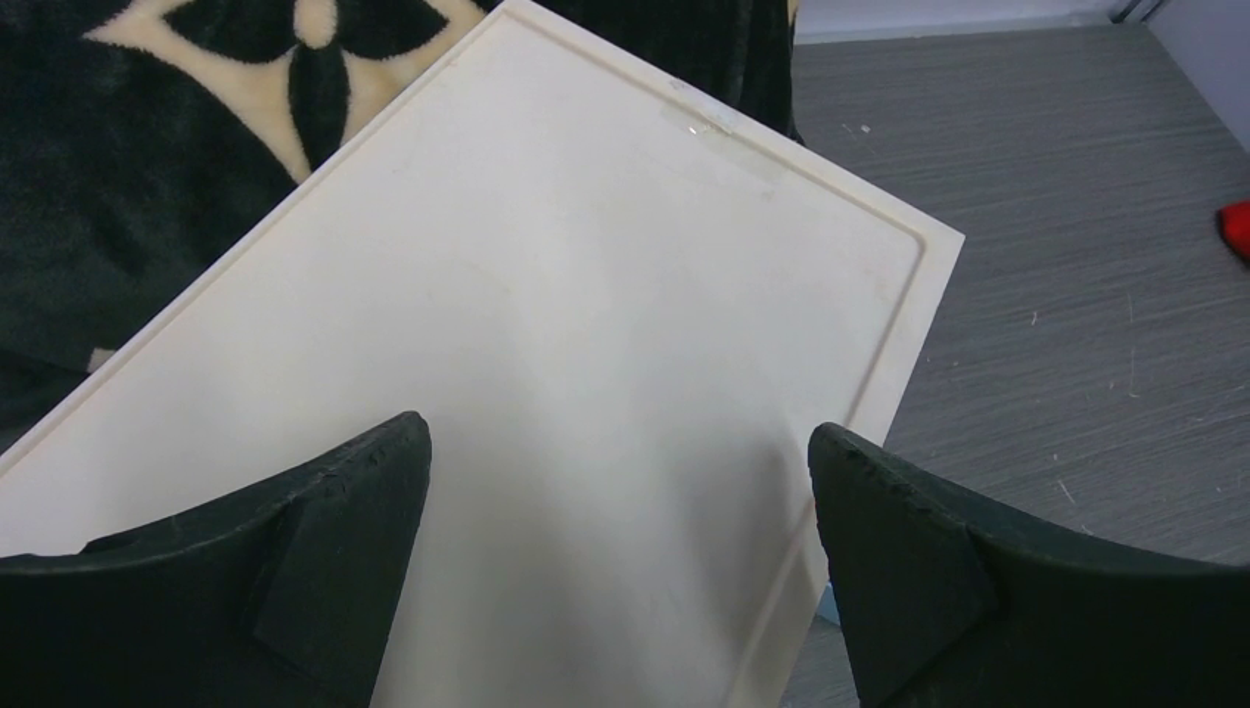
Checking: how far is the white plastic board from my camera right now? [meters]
By my estimate, the white plastic board is 0.17 metres from the camera.
